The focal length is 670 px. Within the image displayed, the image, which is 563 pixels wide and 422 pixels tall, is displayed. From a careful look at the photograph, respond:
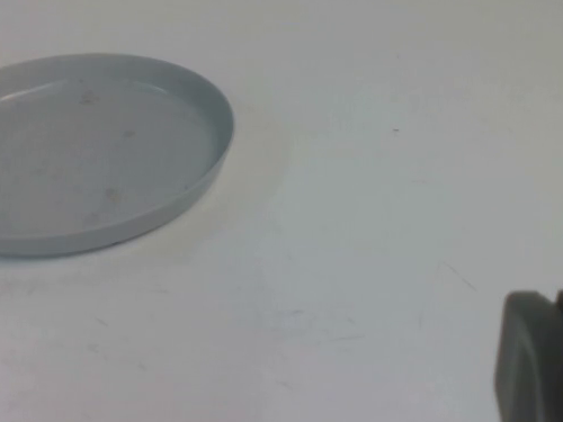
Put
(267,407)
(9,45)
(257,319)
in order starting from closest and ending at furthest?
(267,407)
(257,319)
(9,45)

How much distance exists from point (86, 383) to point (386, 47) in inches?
12.68

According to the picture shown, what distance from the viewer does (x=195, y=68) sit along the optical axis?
44.3 centimetres

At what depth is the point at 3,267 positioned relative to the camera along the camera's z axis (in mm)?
299

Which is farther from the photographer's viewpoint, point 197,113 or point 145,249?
point 197,113

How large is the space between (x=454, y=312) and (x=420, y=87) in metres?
0.194

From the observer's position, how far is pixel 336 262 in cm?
30.9

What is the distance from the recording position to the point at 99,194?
337mm

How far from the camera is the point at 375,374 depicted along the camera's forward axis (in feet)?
0.865

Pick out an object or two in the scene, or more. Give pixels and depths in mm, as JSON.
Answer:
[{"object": "grey plate", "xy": [74, 152], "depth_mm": 362}]

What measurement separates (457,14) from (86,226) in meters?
0.349

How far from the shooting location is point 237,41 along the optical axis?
1.555 ft

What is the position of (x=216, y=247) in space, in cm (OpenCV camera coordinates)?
(-3.0, 1.7, 31.4)

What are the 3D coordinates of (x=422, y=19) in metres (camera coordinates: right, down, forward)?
(0.108, -0.146, 0.517)

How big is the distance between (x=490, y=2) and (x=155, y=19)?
0.267 m

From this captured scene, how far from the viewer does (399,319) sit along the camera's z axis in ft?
0.937

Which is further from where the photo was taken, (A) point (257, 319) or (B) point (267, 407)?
(A) point (257, 319)

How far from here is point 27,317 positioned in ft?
0.913
